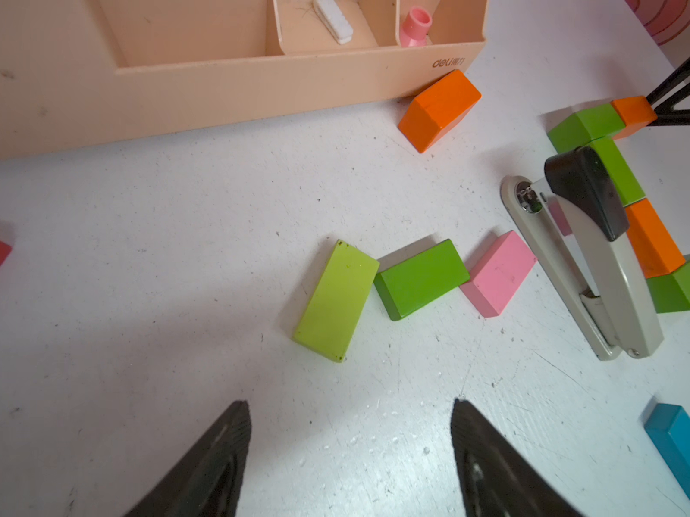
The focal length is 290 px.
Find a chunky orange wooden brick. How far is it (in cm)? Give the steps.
Position in the image: (440, 106)
Edges: (405, 136), (469, 81)
Apparent size = √((469 - 405)² + (136 - 81)²) = 84 px
True size ≈ 6.3 cm
Distance = focal length × true size / apparent size = 290 × 6.3 / 84 = 21.8 cm
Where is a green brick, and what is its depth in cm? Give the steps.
Position in the image: (431, 273)
Edges: (410, 258), (432, 300)
Apparent size = √((432 - 410)² + (300 - 258)²) = 47 px
True size ≈ 2.8 cm
Distance = focal length × true size / apparent size = 290 × 2.8 / 47 = 17.3 cm
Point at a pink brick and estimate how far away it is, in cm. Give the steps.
Position in the image: (500, 270)
Edges: (481, 259), (517, 288)
Apparent size = √((517 - 481)² + (288 - 259)²) = 46 px
True size ≈ 3.1 cm
Distance = focal length × true size / apparent size = 290 × 3.1 / 46 = 19.5 cm
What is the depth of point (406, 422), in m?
0.17
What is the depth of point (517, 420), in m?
0.19
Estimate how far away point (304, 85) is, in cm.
17.8
